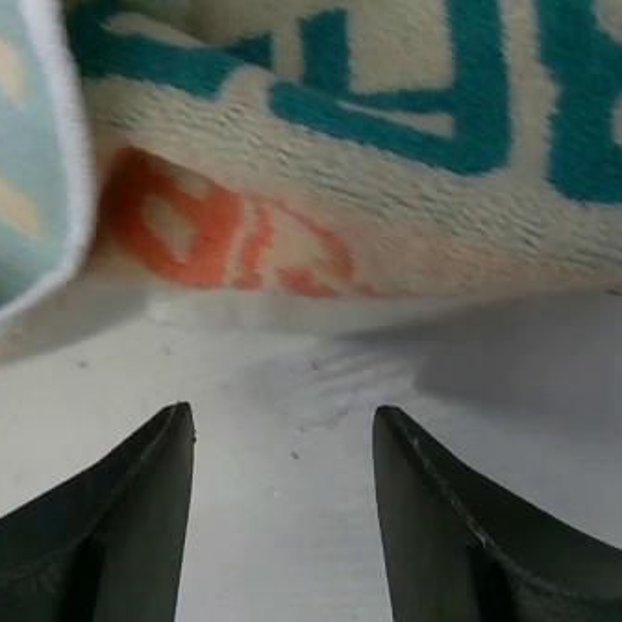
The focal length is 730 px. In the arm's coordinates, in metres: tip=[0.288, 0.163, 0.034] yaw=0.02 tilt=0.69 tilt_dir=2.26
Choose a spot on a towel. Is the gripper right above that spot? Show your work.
Towel: at (308, 121)
Where the gripper would land: (327, 385)
Gap right in the picture ≈ 0.015 m (as if seen from straight overhead; perspective puts the point's pixel left of the landing spot)
Gap up in the picture ≈ 0.062 m
Picture right, in the arm's axes = (cos(yaw), sin(yaw)) = (cos(0.02), sin(0.02)) = (1.000, 0.020)
Picture up, in the arm's axes = (-sin(yaw), cos(yaw)) = (-0.020, 1.000)
Move = gap right · picture right + gap up · picture up = 0.015 · (1.000, 0.020) + 0.062 · (-0.020, 1.000) = (0.014, 0.062) m
Target = tip + move = (0.288, 0.163) + (0.014, 0.062) = (0.302, 0.225) m
Distance to move = √(0.014² + 0.062²) = 0.064 m
Lined up (within 0.02 m)? 0.064 ≥ 0.02, so no
